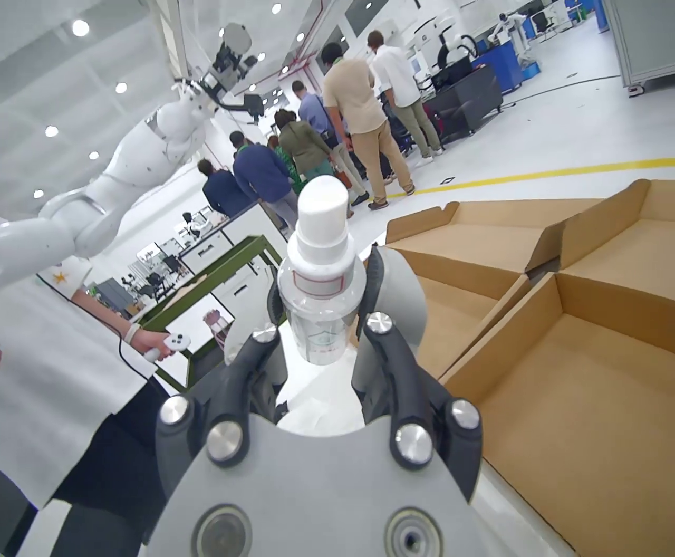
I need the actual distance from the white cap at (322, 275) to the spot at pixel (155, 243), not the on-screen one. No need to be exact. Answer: 6.3 meters.
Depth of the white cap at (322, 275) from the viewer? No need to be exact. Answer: 0.1 meters.
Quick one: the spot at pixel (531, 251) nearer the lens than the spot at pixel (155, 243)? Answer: Yes.
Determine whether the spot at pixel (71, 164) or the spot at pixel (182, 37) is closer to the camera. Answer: The spot at pixel (182, 37).
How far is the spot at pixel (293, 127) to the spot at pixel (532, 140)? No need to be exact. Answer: 2.6 meters.
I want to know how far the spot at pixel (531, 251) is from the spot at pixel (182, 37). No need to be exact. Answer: 5.4 meters.
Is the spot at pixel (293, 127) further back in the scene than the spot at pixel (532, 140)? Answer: Yes.
